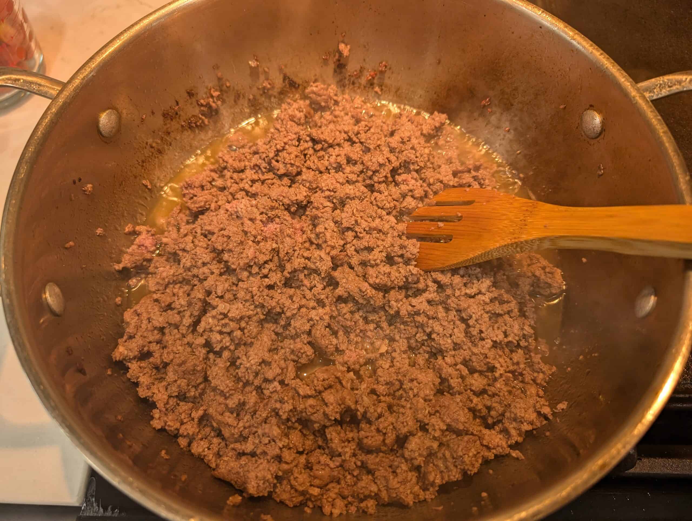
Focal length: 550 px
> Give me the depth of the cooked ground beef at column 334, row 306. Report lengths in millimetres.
311 mm.
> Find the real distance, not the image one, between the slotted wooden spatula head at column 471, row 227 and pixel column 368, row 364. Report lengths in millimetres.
95 mm.
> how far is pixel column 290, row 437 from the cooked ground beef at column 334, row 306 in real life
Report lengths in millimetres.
75 mm.
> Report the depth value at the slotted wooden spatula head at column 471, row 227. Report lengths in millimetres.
295 mm.
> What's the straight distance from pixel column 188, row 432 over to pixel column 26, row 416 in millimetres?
90 mm.
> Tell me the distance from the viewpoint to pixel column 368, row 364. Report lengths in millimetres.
309 mm.
